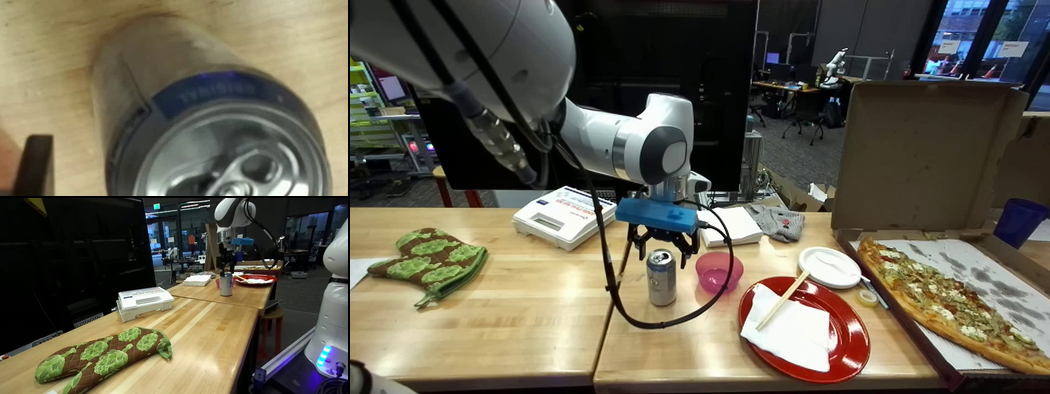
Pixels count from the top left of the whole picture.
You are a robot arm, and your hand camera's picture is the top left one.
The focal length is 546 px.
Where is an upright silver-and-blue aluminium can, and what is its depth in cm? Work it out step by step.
Position in the image: (216, 155)
Opposite edges: (103, 163), (320, 130)
Span in the image = √((320 − 103)² + (163 − 130)²) = 219 px
Physical span ≈ 6.2 cm
Depth = focal length × physical span ÷ span in the image = 546 × 6.2 ÷ 219 = 15.5 cm
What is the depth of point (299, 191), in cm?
15.4
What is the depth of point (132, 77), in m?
0.186
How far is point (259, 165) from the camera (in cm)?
15.1
